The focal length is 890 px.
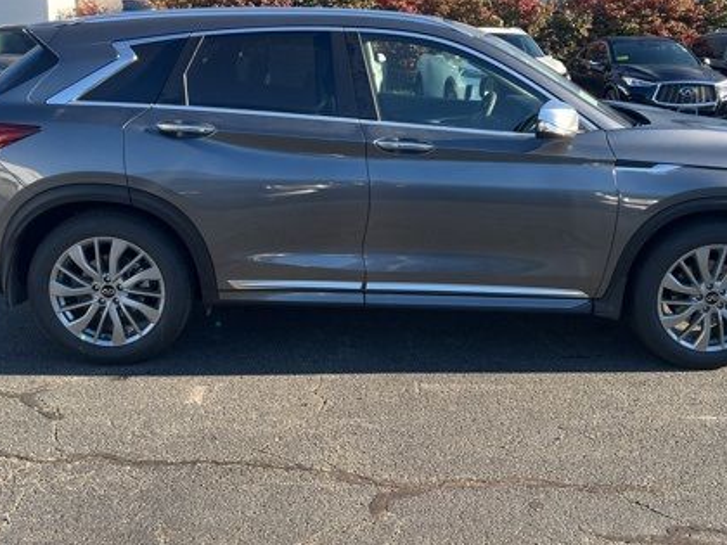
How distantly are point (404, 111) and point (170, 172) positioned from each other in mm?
1180

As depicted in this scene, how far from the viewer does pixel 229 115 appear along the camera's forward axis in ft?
14.3

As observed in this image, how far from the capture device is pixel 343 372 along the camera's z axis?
14.8ft

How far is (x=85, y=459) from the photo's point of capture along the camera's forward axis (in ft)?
12.1

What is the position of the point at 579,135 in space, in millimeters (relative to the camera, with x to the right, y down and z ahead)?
(1058, -671, 4293)

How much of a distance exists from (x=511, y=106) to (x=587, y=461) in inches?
68.5

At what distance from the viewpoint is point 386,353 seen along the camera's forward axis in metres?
4.76

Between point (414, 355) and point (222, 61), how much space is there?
182cm

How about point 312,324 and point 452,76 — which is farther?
point 312,324

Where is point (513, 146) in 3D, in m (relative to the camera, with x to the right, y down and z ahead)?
(0.73, -0.61, 4.26)

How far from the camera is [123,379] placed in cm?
446

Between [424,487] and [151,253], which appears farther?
[151,253]

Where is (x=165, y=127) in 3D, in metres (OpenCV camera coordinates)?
(-0.97, -0.71, 4.34)

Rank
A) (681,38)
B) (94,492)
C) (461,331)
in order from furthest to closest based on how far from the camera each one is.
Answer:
(681,38)
(461,331)
(94,492)

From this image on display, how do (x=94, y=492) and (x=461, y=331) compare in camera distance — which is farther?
(x=461, y=331)

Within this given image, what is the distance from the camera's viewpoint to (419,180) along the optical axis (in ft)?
14.0

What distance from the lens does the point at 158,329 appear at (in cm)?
455

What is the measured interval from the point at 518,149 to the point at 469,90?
40 centimetres

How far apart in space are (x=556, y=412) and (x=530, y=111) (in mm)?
1455

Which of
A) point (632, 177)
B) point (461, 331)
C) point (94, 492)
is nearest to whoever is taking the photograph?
point (94, 492)

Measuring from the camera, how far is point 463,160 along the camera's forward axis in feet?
14.0

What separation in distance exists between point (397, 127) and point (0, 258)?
6.86ft

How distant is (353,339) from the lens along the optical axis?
495cm
